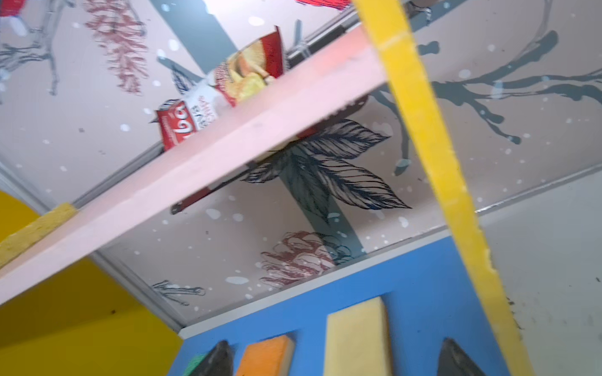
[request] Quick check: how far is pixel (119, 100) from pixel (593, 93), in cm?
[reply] ~88.4 cm.
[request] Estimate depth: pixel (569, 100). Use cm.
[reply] ~44.0 cm.
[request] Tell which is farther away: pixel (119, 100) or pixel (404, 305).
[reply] Pixel (119, 100).
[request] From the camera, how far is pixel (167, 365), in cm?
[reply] ~50.1 cm.
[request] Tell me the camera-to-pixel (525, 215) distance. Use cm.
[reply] ~46.8 cm.
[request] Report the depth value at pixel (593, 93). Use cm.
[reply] ~42.5 cm.
